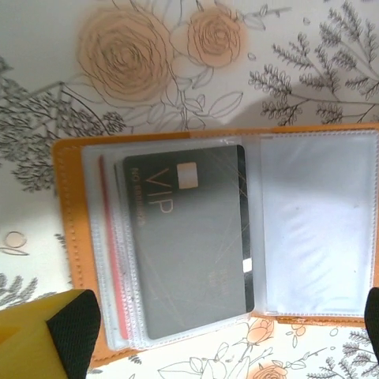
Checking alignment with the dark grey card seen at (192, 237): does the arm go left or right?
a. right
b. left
b

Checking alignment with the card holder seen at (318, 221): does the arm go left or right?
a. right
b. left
a

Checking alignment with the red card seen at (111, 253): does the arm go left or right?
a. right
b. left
b

